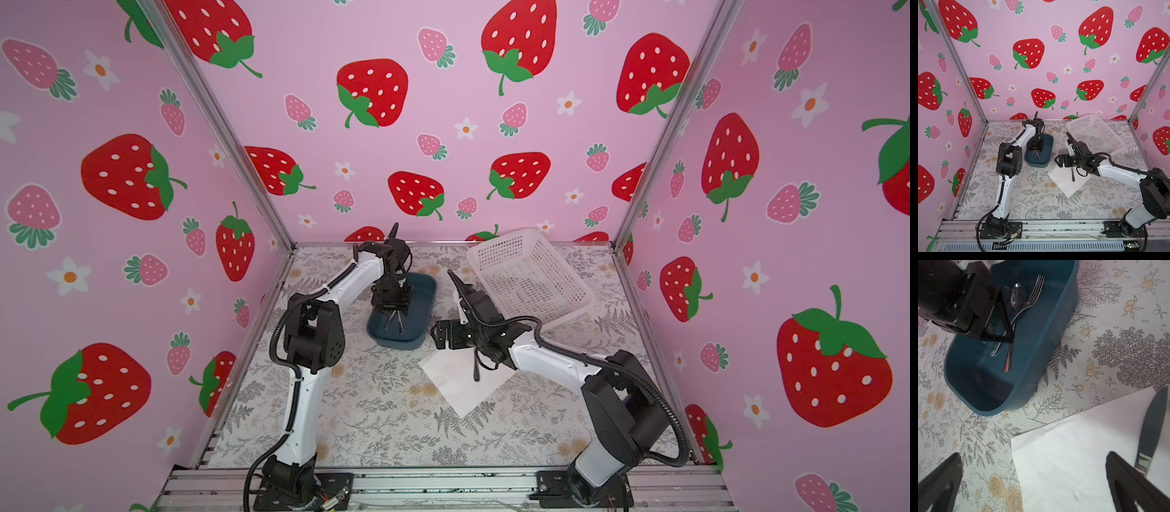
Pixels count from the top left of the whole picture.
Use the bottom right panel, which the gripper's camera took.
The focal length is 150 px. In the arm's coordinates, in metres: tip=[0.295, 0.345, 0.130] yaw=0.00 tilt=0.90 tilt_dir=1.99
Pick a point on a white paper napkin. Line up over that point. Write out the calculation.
White paper napkin: at (1076, 454)
Going straight down, the gripper lands at: (1072, 446)
Error right in the image ≈ 0.004 m
Error up in the image ≈ -0.008 m
Image right, in the arm's axes = (cos(yaw), sin(yaw)) = (cos(0.00), sin(0.00)) = (1.000, 0.000)
Image up, in the arm's axes = (-sin(yaw), cos(yaw)) = (0.000, 1.000)
Move = error right × image right + error up × image up = 0.004 × (1.000, 0.000) + (-0.008) × (0.000, 1.000) = (0.004, -0.008) m
Goal = tip + move = (0.295, 0.345) + (0.004, -0.008) = (0.299, 0.337) m
Distance to move = √(0.004² + (-0.008)²) = 0.009 m
Already lined up (within 0.02 m)? 0.009 < 0.02, so yes
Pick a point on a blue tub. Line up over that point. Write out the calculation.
Blue tub: at (1053, 345)
Going straight down, the gripper lands at: (1072, 446)
Error right in the image ≈ -0.010 m
Error up in the image ≈ 0.127 m
Image right, in the arm's axes = (cos(yaw), sin(yaw)) = (cos(0.00), sin(0.00)) = (1.000, 0.000)
Image up, in the arm's axes = (-sin(yaw), cos(yaw)) = (0.000, 1.000)
Move = error right × image right + error up × image up = -0.010 × (1.000, 0.000) + 0.127 × (0.000, 1.000) = (-0.010, 0.127) m
Goal = tip + move = (0.295, 0.345) + (-0.010, 0.127) = (0.285, 0.472) m
Distance to move = √((-0.010)² + 0.127²) = 0.127 m
Already lined up (within 0.02 m)? 0.127 ≥ 0.02, so no
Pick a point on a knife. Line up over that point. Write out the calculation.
Knife: at (1153, 427)
Going straight down, the gripper lands at: (1072, 446)
Error right in the image ≈ 0.088 m
Error up in the image ≈ 0.021 m
Image right, in the arm's axes = (cos(yaw), sin(yaw)) = (cos(0.00), sin(0.00)) = (1.000, 0.000)
Image up, in the arm's axes = (-sin(yaw), cos(yaw)) = (0.000, 1.000)
Move = error right × image right + error up × image up = 0.088 × (1.000, 0.000) + 0.021 × (0.000, 1.000) = (0.088, 0.021) m
Goal = tip + move = (0.295, 0.345) + (0.088, 0.021) = (0.383, 0.366) m
Distance to move = √(0.088² + 0.021²) = 0.090 m
Already lined up (within 0.02 m)? 0.090 ≥ 0.02, so no
